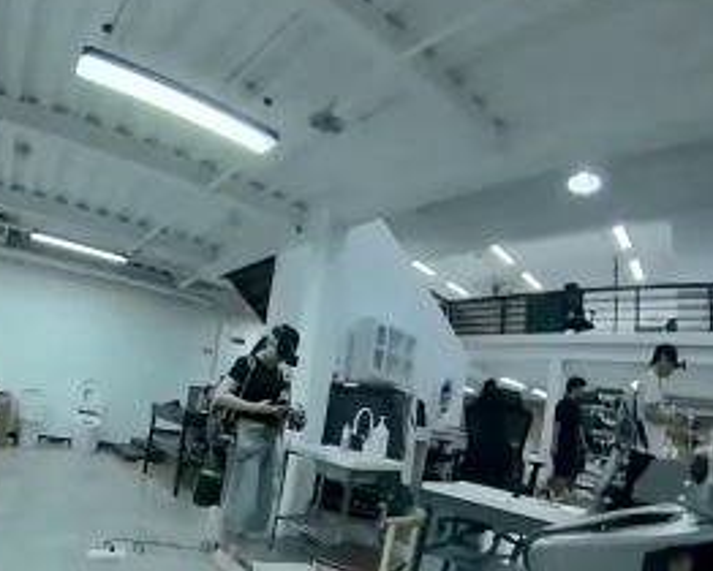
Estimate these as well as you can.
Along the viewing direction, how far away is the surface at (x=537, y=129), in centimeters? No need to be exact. It's 254 centimeters away.
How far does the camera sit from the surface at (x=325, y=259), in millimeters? It's roughly 3536 millimeters from the lens.
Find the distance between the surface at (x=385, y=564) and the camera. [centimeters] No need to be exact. The depth is 142 centimeters.
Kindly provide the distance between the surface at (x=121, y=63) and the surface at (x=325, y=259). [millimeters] They're about 2154 millimeters apart.
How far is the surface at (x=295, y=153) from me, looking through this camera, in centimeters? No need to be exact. The surface at (x=295, y=153) sits about 317 centimeters away.
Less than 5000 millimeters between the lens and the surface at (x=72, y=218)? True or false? True.
